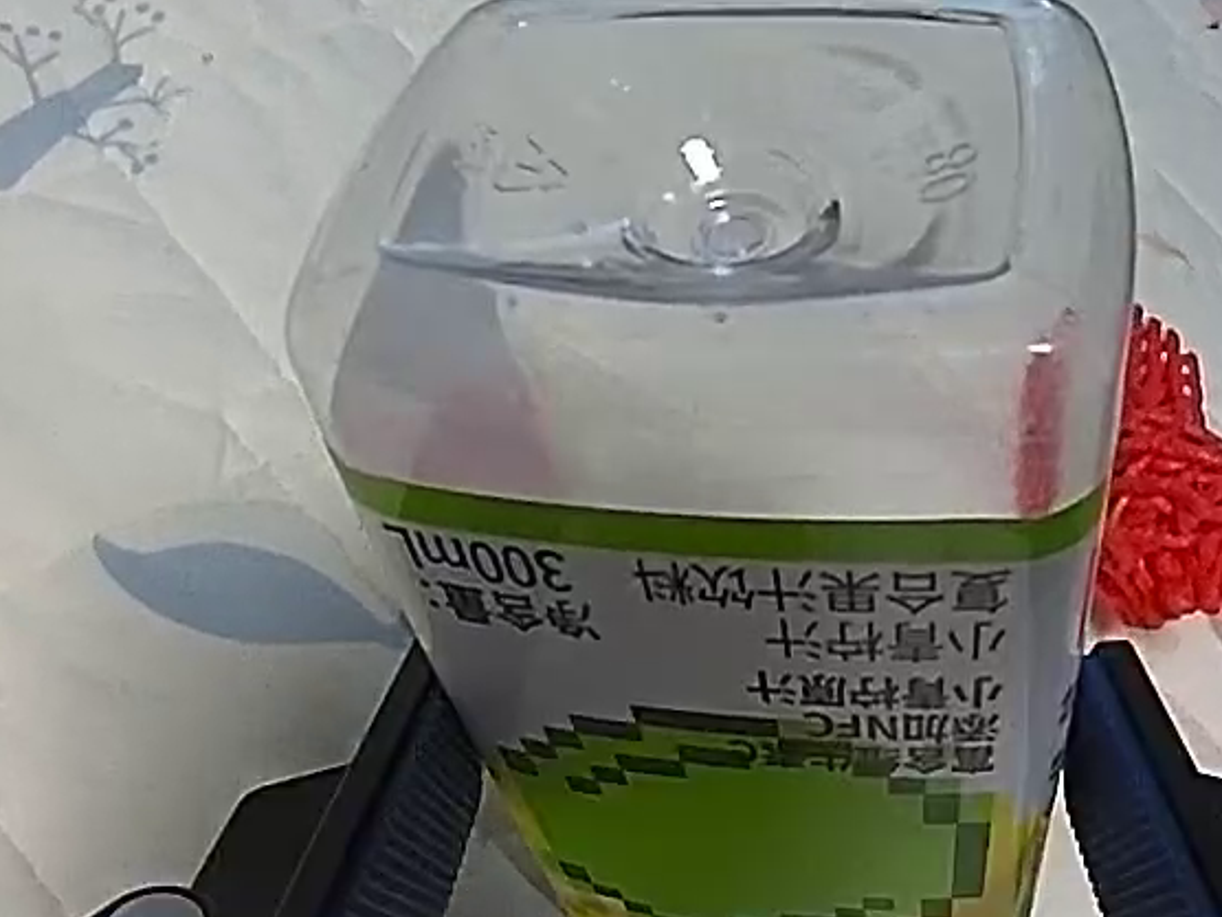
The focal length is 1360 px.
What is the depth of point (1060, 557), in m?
0.082
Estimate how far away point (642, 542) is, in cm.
8.4
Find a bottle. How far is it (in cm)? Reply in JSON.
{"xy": [748, 462], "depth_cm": 7.9}
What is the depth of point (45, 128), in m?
0.246
